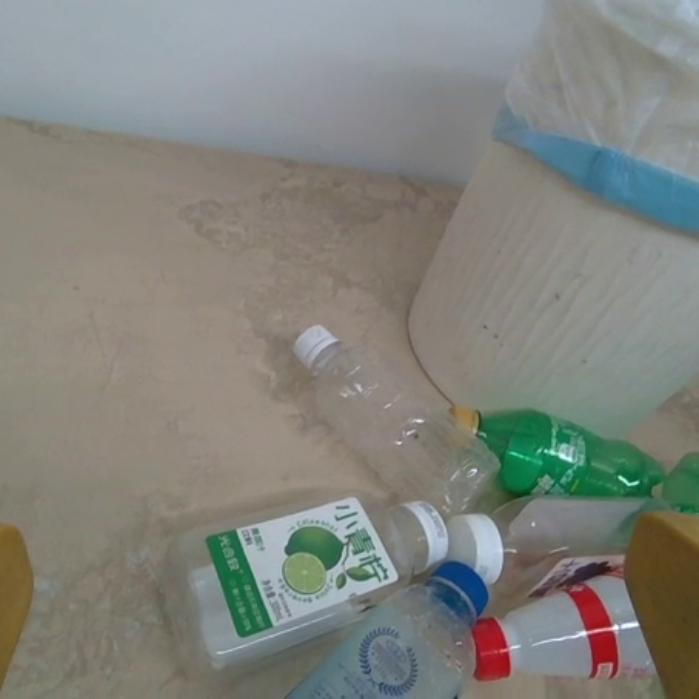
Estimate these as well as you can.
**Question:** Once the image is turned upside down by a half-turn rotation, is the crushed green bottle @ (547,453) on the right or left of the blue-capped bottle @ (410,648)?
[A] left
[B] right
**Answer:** A

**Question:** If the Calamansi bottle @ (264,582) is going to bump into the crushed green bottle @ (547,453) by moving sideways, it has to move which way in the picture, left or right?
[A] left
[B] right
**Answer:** B

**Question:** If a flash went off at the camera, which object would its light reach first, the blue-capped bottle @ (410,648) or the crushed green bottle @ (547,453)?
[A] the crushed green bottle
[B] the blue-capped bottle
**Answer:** B

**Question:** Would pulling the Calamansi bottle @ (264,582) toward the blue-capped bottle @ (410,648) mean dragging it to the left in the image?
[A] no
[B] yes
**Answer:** A

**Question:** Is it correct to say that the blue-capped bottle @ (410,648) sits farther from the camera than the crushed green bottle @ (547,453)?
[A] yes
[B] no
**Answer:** B

